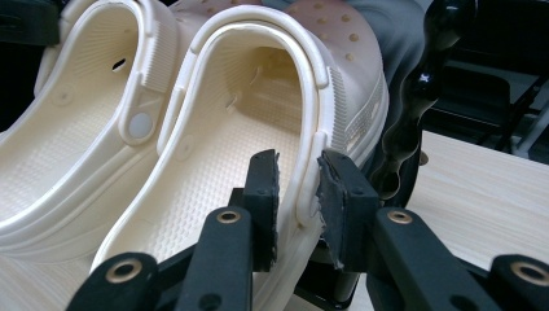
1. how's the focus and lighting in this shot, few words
Fairly sharp, indoor lighting
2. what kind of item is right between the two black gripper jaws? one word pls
Shoe
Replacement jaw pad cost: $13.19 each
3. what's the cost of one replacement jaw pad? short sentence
One replacement jaw pad costs $13.19.
4. camera to pixel (168, 74) distance pls
Give it in centimetres. Answer in a sentence.
From where the picture was taken, pixel (168, 74) is about 16.6 centimetres away.
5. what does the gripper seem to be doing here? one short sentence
It seems to be gripping or about to grip the edge of a cream clog.
